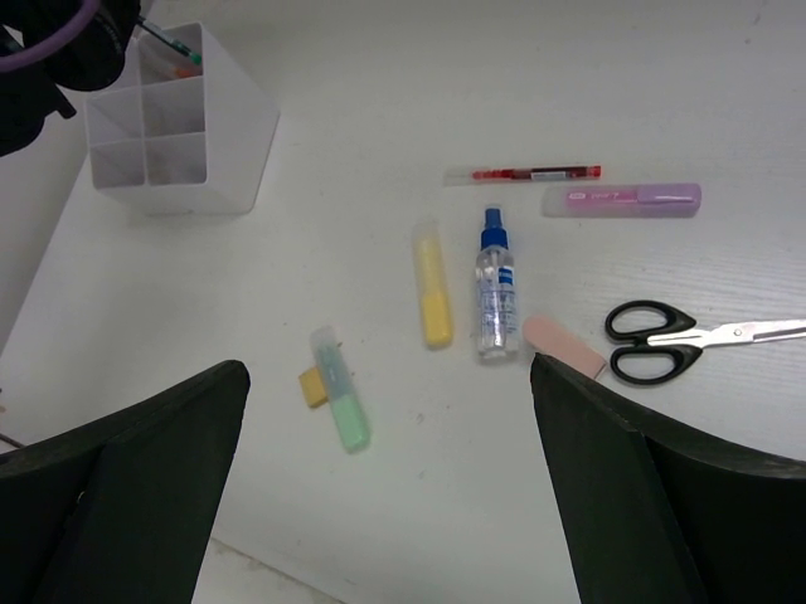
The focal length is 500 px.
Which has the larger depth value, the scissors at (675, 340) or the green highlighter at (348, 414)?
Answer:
the green highlighter
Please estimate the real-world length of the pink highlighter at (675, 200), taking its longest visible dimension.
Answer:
about 12.0 cm
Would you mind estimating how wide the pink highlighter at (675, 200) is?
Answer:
about 2.6 cm
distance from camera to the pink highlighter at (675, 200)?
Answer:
about 38.1 cm
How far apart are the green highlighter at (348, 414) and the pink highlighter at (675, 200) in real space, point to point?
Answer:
about 31.7 cm
